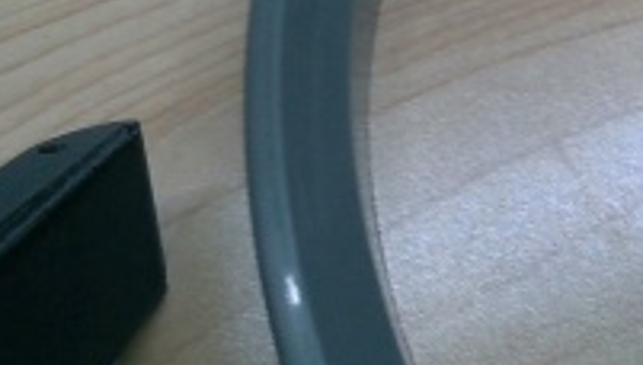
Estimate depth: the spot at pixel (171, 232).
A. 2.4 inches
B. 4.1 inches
B
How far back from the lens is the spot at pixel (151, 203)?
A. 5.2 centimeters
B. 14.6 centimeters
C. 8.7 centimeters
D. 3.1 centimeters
C
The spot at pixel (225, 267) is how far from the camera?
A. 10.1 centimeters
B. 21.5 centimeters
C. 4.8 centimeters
A
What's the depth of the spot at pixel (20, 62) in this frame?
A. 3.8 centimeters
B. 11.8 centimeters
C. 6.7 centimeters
B
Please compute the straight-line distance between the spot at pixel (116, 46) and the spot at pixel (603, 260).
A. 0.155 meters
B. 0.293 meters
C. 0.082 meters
C
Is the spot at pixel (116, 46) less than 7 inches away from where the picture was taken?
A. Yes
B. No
A
